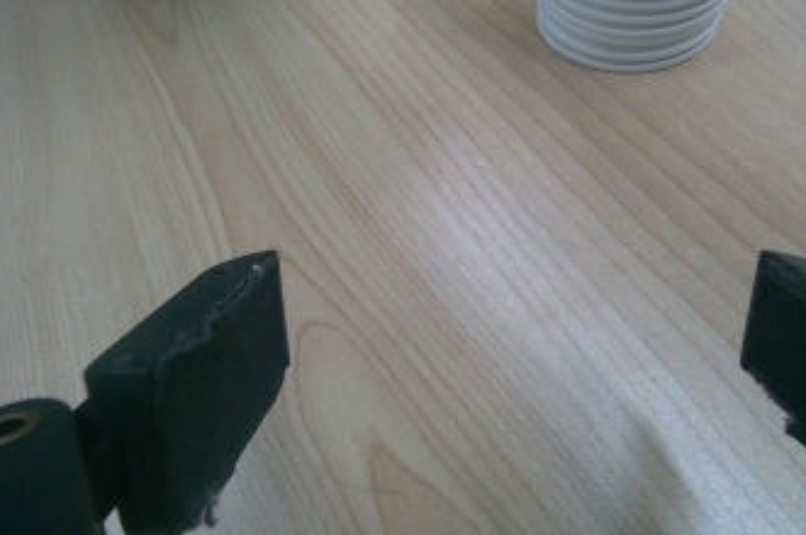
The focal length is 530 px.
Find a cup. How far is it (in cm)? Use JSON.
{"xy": [629, 3], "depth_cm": 17.8}
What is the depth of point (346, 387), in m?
0.145
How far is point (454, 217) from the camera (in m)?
0.173
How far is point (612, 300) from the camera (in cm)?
15.2
